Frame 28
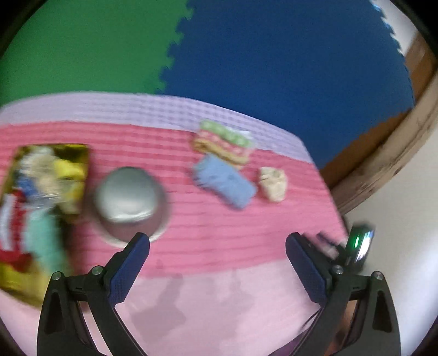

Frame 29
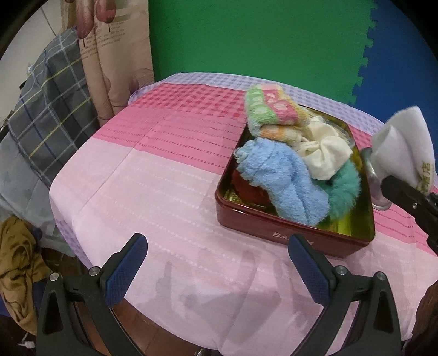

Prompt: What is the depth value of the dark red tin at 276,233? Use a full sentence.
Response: The z-distance from the camera to the dark red tin at 276,233 is 14.9 centimetres.

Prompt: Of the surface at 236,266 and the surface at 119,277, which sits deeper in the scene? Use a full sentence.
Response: Seen from the camera, of the surface at 236,266 and the surface at 119,277 the further one is the surface at 236,266.

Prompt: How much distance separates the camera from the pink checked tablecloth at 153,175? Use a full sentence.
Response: From where the picture was taken, the pink checked tablecloth at 153,175 is about 22.7 centimetres away.

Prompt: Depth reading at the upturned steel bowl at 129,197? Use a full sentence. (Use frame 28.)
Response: By my estimate, the upturned steel bowl at 129,197 is 19.9 centimetres from the camera.

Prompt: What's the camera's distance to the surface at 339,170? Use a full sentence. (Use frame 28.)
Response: The surface at 339,170 appears at a camera distance of 118.5 centimetres.

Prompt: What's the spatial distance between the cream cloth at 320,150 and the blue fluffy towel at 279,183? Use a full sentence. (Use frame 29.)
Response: In the real scene, the cream cloth at 320,150 and the blue fluffy towel at 279,183 are separated by 6.3 centimetres, point to point.

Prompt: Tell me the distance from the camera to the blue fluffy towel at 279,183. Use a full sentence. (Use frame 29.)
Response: Relative to the camera, the blue fluffy towel at 279,183 sits at a depth of 14.9 centimetres.

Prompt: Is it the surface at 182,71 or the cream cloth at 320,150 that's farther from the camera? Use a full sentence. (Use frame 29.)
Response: Comparing the cream cloth at 320,150 and the surface at 182,71, the more distant object is the surface at 182,71.

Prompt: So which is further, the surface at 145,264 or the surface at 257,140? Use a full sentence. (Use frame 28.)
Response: Of the two, the surface at 145,264 and the surface at 257,140, the farther is the surface at 257,140.

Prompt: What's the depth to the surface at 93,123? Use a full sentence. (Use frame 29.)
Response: In camera coordinates, the surface at 93,123 has a depth of 61.0 centimetres.

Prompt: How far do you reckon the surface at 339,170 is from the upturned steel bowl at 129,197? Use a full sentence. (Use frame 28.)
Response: Measured point to point, the surface at 339,170 and the upturned steel bowl at 129,197 are 153.7 centimetres apart.

